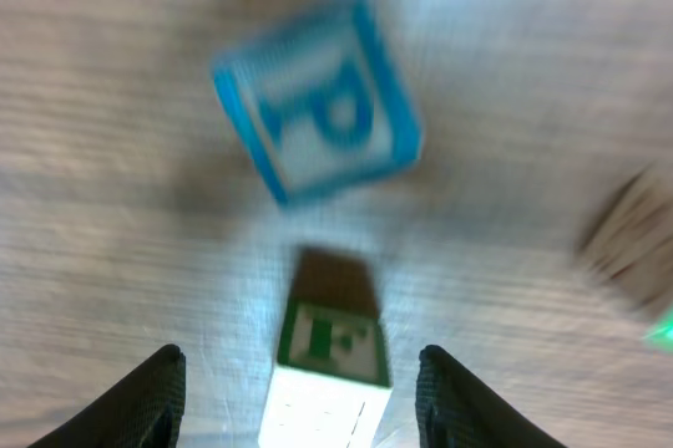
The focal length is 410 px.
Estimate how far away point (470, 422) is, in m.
0.067
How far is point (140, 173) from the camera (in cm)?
10.9
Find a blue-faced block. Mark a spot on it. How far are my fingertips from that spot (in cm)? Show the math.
Where the fingertips would meet: pixel (291, 368), depth ≈ 9.5 cm
Blue-faced block: pixel (309, 86), depth ≈ 6.8 cm
Forward = object depth - fingertip depth = 6.8 - 9.5 = -2.7 cm
Right of the fingertips ≈ 0.3 cm
Down from the fingertips ≈ -5.7 cm
Straight-line distance = √(forward² + right² + down²) = √((-2.7)² + 0.3² + (-5.7)²) = 6.3 cm
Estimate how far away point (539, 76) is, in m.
0.090
